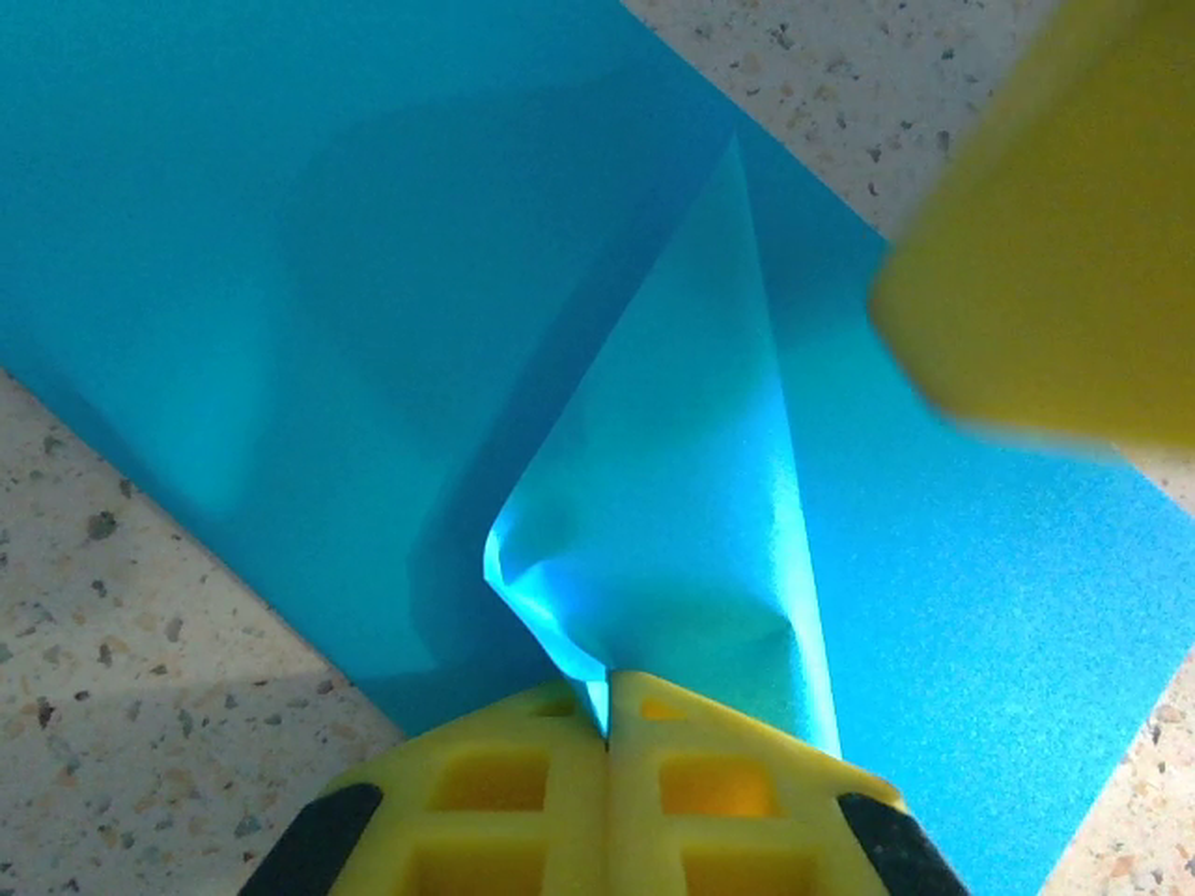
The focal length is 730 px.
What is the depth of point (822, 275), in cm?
10.9
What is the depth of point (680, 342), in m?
0.093
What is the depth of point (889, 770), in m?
0.099
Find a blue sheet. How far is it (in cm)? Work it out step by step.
Pixel: (350, 269)
Edge pixels: (331, 657), (786, 155)
Span in the image = sqrt((786 - 331)^2 + (657 - 155)^2) = 678 px
True span: about 9.7 cm
Distance = focal length * true span / span in the image = 730 * 9.7 / 678 = 10.4 cm
